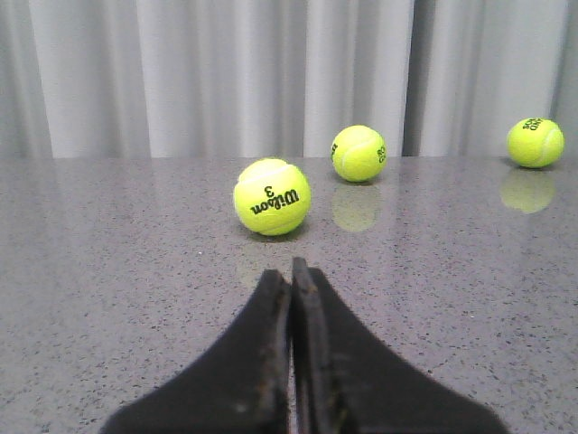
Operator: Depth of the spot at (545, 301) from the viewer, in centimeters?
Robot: 29.8
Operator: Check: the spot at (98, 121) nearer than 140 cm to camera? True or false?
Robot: true
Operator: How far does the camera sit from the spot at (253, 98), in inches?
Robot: 25.3
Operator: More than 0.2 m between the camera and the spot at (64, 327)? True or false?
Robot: true
